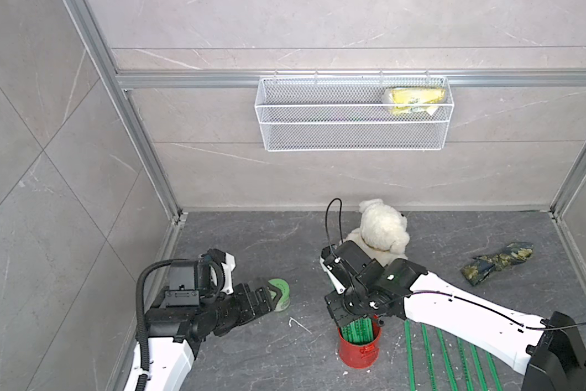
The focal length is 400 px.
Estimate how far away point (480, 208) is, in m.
1.249
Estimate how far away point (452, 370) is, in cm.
90.8
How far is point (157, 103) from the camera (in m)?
1.004
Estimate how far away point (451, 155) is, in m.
1.121
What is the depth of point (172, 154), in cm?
111.9
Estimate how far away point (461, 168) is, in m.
1.154
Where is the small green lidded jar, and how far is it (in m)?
(281, 284), 1.002 m
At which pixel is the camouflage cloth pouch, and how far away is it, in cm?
(475, 272), 106.7 cm
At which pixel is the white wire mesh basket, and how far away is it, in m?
(409, 113), 0.908 m
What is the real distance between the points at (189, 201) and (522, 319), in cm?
105.3
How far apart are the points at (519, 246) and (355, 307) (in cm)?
61.4
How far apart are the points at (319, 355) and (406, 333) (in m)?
0.212
